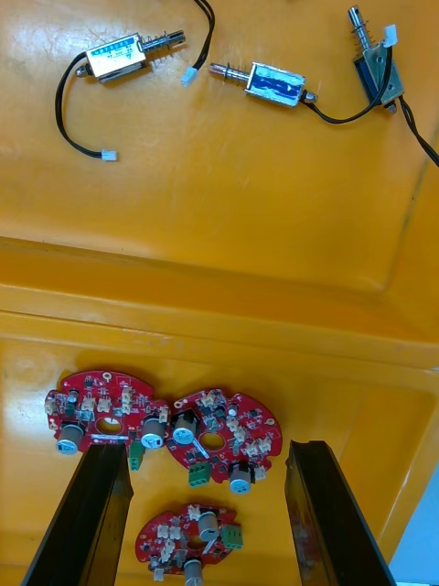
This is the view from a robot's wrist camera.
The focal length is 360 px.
* **lens-to-spot at (79, 428) distance (centimetres):** 26
* **farther object (the spot at (87, 360) | the spot at (251, 299)):** spot at (87, 360)
* **nearer item, the spot at (310, 16) vs the spot at (376, 191):** spot at (310, 16)
* **the spot at (25, 119) observed depth (centimetres):** 21
* **the spot at (247, 133) depth estimate (centimetres):** 21
